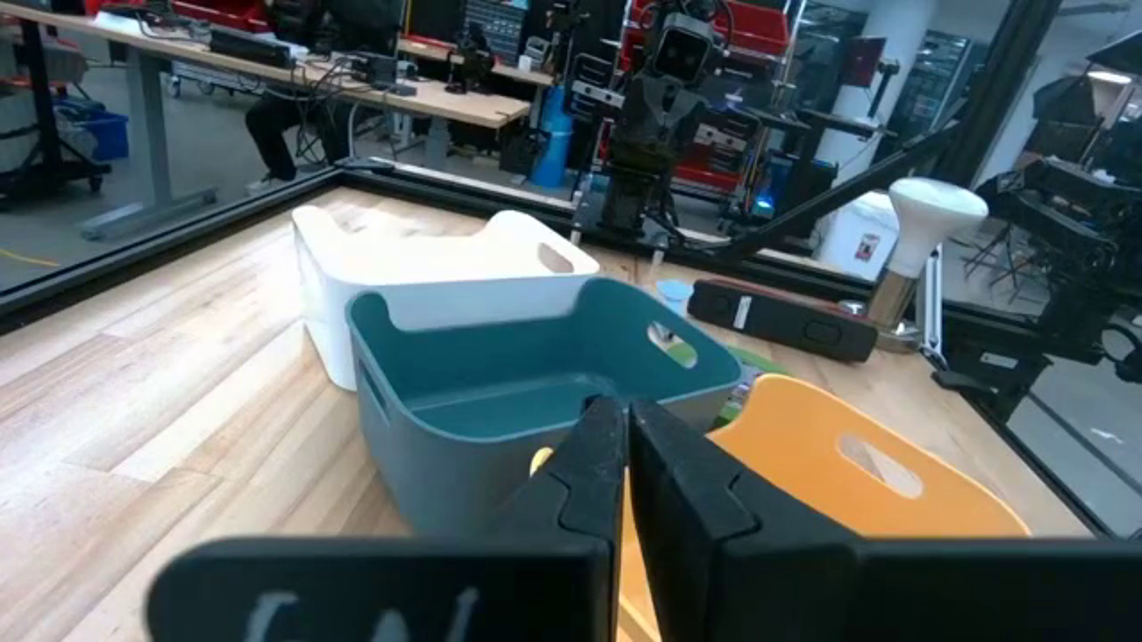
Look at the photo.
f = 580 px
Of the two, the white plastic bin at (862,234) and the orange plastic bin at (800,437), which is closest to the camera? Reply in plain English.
The orange plastic bin is closer to the camera.
